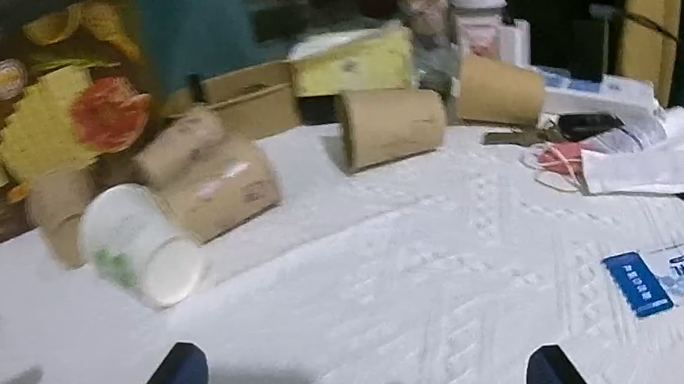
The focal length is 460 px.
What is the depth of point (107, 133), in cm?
43.0
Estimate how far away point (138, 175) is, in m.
0.43
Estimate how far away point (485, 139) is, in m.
0.43
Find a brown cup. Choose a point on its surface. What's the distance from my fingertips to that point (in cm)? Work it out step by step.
Where the fingertips would meet: pixel (368, 346), depth ≈ 12.9 cm
Brown cup: pixel (384, 124), depth ≈ 37.8 cm
Forward = object depth − fingertip depth = 37.8 − 12.9 = 24.9 cm
Right of the fingertips ≈ 1.6 cm
Down from the fingertips ≈ -11.7 cm
Straight-line distance = √(forward² + right² + down²) = √(24.9² + 1.6² + (-11.7)²) = 27.6 cm
